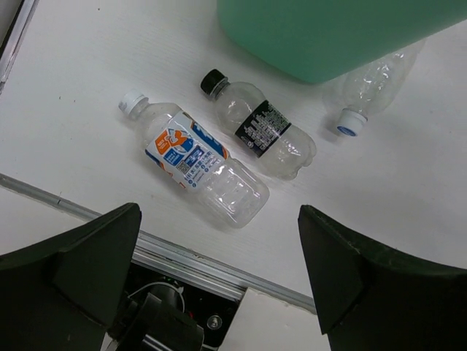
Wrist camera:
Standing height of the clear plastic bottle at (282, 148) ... 60 millimeters
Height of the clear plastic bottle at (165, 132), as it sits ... 63 millimeters
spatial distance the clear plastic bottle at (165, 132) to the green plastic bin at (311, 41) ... 164 millimeters
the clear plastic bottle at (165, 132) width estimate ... 61 millimeters
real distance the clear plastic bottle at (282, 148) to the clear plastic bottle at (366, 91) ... 144 millimeters
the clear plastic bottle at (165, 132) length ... 193 millimeters
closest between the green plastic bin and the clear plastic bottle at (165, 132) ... the green plastic bin
